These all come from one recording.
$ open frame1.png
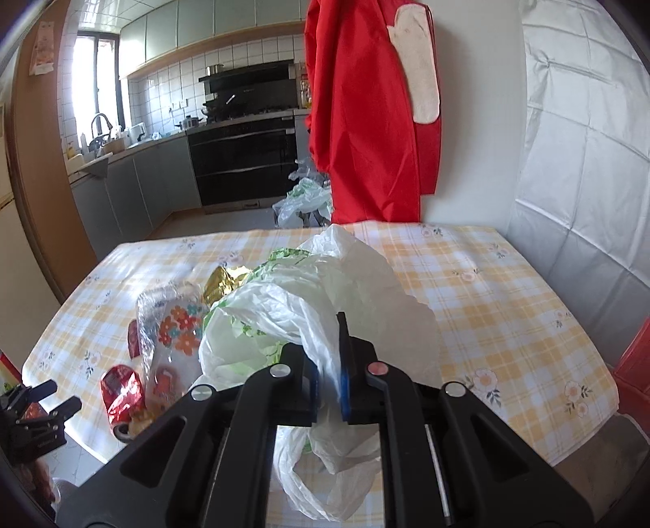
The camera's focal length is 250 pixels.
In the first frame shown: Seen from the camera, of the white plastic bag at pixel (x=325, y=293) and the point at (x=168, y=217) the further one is the point at (x=168, y=217).
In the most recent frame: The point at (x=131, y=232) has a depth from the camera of 138.3 cm.
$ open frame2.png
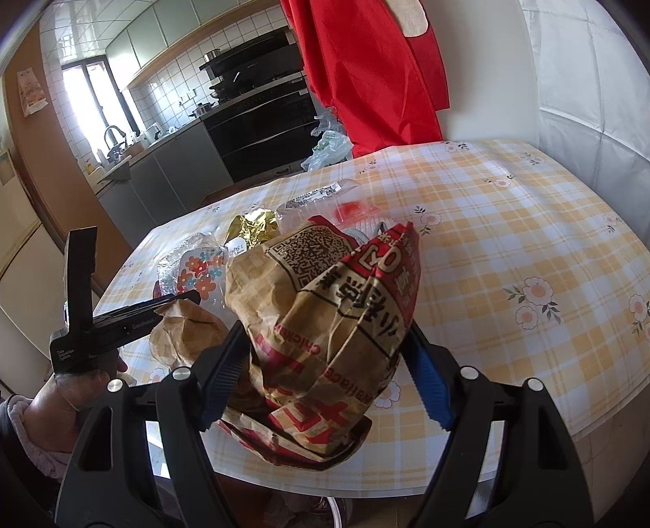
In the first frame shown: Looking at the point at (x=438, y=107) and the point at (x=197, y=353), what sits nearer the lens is the point at (x=197, y=353).
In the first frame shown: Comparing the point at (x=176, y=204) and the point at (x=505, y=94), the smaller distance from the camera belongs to the point at (x=505, y=94).
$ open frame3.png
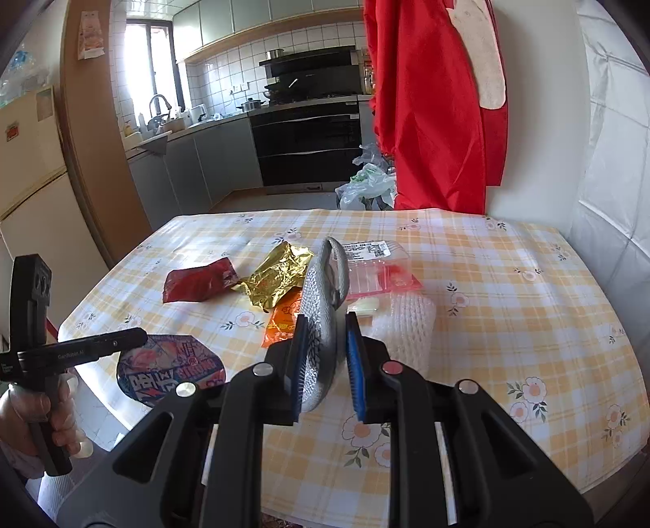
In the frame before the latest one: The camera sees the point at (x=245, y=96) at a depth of 152.3 cm.
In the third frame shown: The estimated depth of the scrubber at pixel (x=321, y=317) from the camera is 11.5 cm.
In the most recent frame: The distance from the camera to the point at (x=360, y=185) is 119.7 cm.
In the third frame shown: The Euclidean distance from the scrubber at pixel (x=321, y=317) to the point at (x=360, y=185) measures 116.5 cm.
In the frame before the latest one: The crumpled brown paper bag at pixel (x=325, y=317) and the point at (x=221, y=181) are 228.2 cm apart.
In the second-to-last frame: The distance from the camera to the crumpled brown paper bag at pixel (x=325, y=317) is 8.6 cm.
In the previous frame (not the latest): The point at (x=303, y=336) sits 8.6 cm from the camera.
